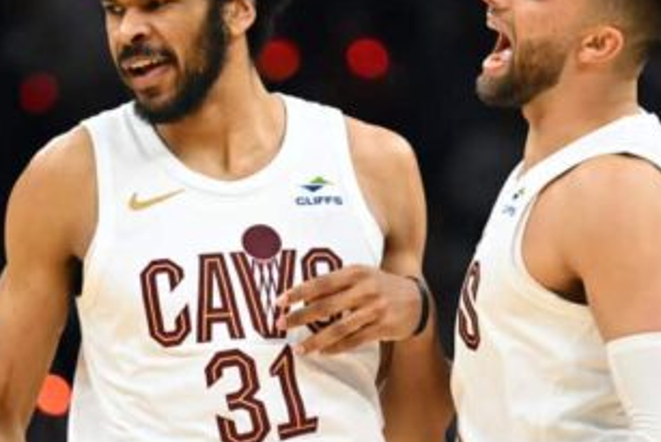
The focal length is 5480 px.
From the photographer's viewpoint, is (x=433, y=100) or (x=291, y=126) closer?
(x=291, y=126)

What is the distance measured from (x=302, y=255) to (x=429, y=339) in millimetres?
336

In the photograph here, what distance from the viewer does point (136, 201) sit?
10.1 meters

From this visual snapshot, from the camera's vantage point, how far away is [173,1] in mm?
10087

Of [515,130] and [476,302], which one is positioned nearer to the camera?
[476,302]

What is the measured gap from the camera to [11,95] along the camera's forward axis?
22.2m

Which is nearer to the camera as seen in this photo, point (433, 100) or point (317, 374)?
point (317, 374)

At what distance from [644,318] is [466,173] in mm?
13005

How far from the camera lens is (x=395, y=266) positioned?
34.1 ft

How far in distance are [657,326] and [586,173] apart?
422 mm

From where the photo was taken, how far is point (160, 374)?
989 cm

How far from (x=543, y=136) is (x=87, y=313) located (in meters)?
1.10

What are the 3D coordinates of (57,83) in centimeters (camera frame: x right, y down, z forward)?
(-108, -55, 2167)

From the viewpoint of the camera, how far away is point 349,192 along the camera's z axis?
10289mm

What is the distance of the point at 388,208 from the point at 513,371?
131 centimetres

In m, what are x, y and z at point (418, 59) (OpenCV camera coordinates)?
(0.37, -0.67, 22.86)

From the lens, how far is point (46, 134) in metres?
22.0

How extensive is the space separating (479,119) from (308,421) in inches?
494

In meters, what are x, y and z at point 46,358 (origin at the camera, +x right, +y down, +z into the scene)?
(-0.53, 0.26, 10.30)

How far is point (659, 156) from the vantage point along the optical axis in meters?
9.07

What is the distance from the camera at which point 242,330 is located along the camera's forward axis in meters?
9.90
